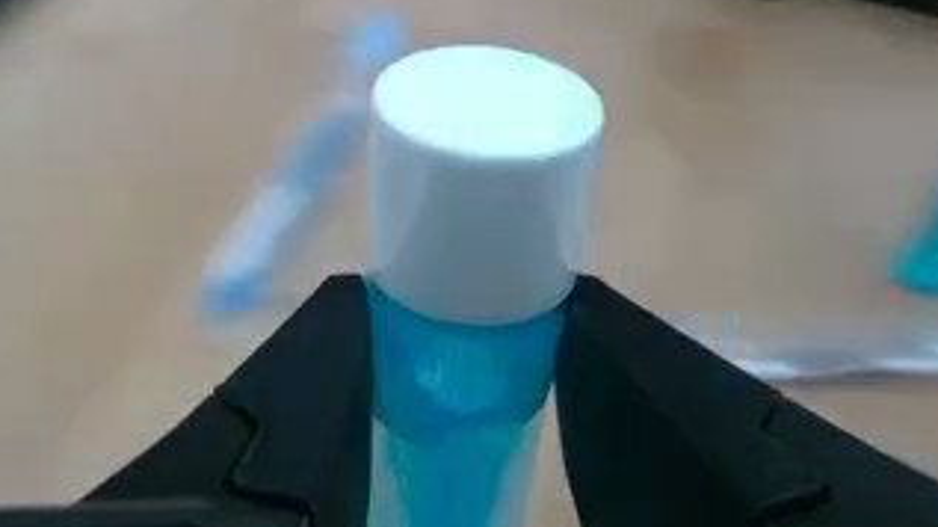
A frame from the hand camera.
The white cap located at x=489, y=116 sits 8 cm from the camera.
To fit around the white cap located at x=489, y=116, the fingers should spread 2 cm.
